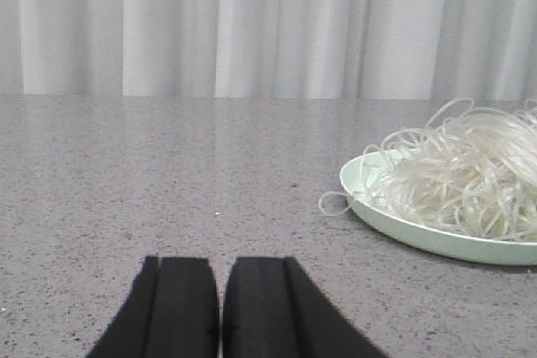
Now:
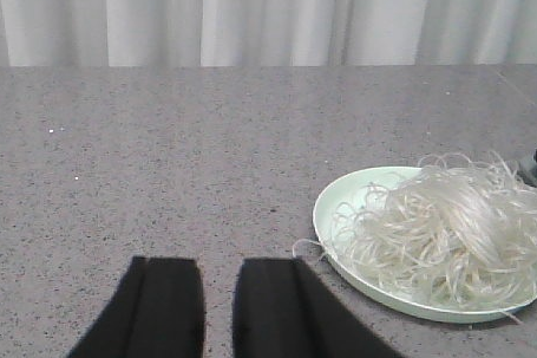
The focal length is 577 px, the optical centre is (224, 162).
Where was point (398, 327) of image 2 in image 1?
[445, 270]
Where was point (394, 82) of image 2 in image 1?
[412, 107]
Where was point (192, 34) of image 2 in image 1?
[207, 65]
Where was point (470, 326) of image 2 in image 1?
[528, 269]
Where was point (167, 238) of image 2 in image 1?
[180, 202]
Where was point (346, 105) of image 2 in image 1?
[365, 120]
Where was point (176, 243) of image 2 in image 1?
[190, 206]
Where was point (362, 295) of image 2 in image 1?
[400, 244]
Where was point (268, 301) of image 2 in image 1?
on the gripper
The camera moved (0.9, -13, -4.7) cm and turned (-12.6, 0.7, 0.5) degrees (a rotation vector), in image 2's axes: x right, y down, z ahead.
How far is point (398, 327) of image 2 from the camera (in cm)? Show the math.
Same point in image 1: (445, 270)
Lens distortion: small
Without the rotation = (445, 270) rotated by (12.6, -0.7, -0.5) degrees = (434, 140)
Parallax in y = 140 - 327 = -187 px
Pixels from centre = 140 - 162 = -22 px
Depth = (focal length · move down - pixels from centre · move ahead) / parallax = (577 · (-13) - (-22) · (-4.7)) / (-187) = (-7501 - 103.4) / (-187) = -7604.4 / (-187) = 40.7 cm
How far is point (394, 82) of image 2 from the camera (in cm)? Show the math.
Same point in image 1: (412, 107)
Lens distortion: small
Without the rotation = (412, 107) rotated by (12.6, -0.7, -0.5) degrees = (412, -27)
Parallax in y = -27 - 82 = -109 px
Pixels from centre = -27 - 162 = -189 px
Depth = (focal length · move down - pixels from centre · move ahead) / parallax = (577 · (-13) - (-189) · (-4.7)) / (-109) = (-7501 - 888.3) / (-109) = -8389.3 / (-109) = 77.0 cm
